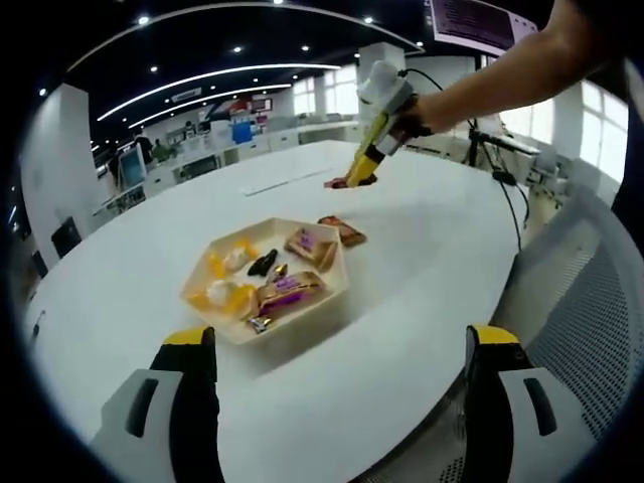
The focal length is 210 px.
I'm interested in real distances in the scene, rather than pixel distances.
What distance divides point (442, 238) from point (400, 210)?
11.3 cm

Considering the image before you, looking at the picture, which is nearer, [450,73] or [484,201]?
[484,201]

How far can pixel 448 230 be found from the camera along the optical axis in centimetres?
33.6

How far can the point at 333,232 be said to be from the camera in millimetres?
292

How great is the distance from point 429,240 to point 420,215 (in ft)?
0.276

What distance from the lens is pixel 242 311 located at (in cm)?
20.6

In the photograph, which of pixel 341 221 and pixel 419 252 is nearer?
pixel 419 252

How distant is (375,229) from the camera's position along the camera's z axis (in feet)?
1.155

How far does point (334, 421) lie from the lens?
122 millimetres

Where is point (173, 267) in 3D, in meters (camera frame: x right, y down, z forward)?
(-0.289, 0.049, 0.293)

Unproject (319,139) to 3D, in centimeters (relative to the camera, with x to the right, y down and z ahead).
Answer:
(-26.4, -154.0, 301.1)

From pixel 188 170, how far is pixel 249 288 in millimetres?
3125

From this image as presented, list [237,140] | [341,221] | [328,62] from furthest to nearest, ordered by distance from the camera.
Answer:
[328,62]
[237,140]
[341,221]

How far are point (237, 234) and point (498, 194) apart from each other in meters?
0.652

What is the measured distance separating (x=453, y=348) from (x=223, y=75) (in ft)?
21.232

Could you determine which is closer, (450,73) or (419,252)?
(419,252)

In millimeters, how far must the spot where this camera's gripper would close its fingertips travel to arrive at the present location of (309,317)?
100

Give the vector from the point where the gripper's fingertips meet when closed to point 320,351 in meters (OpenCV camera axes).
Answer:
(-0.013, 0.055, 0.056)

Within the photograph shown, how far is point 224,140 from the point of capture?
204.1 centimetres

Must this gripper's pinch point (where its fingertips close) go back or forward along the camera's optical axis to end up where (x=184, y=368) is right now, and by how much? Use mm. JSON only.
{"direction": "back", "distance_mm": 68}

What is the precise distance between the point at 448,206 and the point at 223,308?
449 millimetres

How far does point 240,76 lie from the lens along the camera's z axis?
4.187 meters

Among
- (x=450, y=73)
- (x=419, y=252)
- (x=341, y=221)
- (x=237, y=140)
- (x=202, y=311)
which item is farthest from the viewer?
(x=450, y=73)

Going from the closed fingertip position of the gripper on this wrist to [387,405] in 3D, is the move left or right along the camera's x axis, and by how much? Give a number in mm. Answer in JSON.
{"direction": "right", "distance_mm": 44}

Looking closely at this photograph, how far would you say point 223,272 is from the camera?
26.4 centimetres

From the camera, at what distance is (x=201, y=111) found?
4634 mm

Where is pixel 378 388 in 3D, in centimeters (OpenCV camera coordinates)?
(3.6, 12.6, 14.5)
